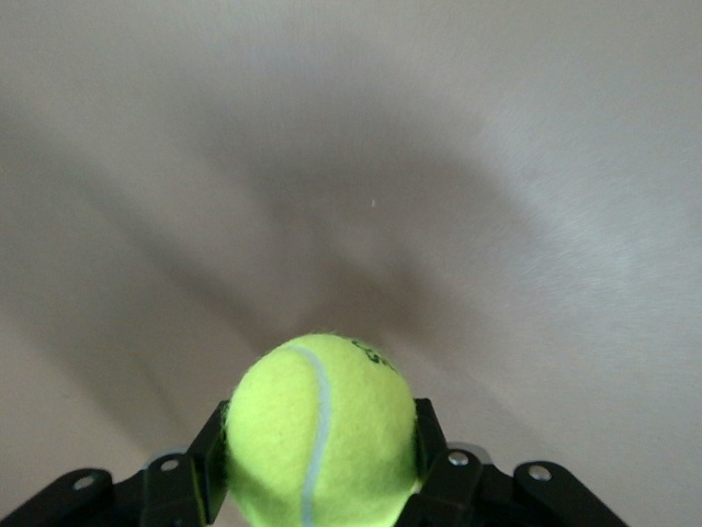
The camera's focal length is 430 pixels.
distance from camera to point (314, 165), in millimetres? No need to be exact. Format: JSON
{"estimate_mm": 205}

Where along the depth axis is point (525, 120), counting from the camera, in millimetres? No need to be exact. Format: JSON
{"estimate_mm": 180}

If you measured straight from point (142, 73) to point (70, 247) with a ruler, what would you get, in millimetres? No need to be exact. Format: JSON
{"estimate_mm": 110}

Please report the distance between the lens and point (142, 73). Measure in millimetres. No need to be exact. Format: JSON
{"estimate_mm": 218}

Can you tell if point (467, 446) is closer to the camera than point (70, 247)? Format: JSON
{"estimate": true}

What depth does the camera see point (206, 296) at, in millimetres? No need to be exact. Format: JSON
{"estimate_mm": 231}

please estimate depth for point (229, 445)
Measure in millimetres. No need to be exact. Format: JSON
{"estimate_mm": 123}

